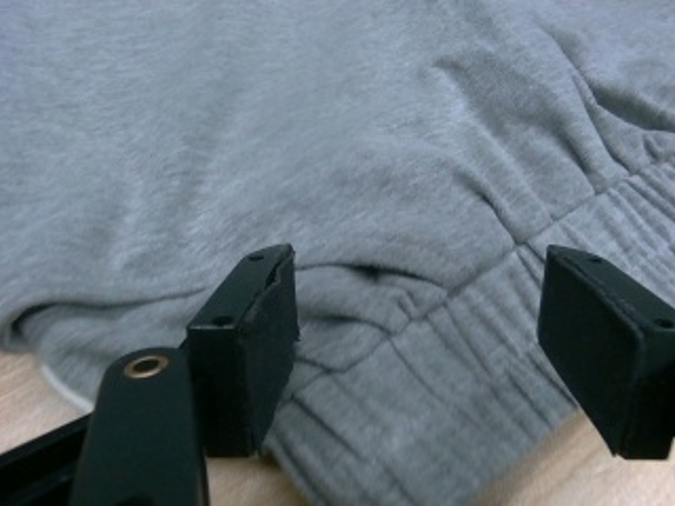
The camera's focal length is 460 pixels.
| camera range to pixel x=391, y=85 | 17.2 cm |
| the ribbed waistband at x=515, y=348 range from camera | 10.1 cm |
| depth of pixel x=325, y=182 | 13.5 cm |
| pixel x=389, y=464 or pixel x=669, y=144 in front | pixel x=389, y=464 |
